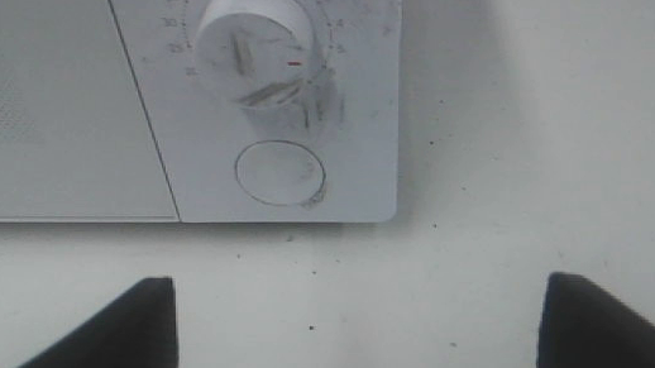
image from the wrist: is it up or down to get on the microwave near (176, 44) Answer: Up.
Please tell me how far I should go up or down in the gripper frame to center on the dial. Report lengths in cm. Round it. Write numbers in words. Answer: Four centimetres up.
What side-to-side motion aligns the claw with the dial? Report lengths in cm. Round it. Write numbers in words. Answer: Three centimetres left.
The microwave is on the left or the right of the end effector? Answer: Left.
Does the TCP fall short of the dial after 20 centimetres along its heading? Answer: No.
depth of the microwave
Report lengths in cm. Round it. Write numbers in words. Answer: Twenty-two centimetres.
